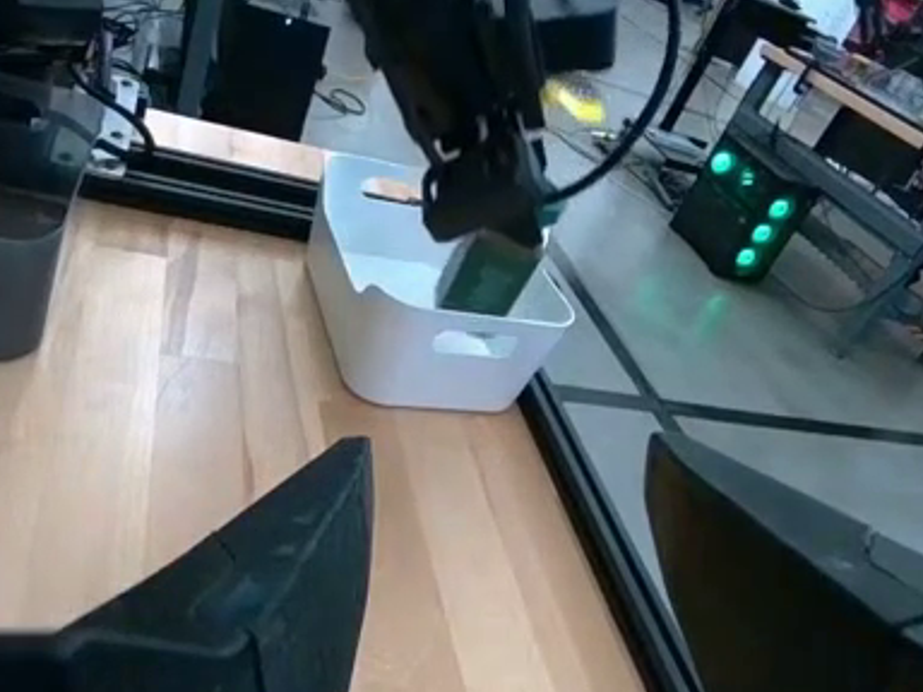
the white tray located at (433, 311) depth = 44.8cm
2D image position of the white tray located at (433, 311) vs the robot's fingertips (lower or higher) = higher
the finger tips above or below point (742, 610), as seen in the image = above
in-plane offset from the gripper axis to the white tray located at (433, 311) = left: 0.7cm; down: 8.0cm
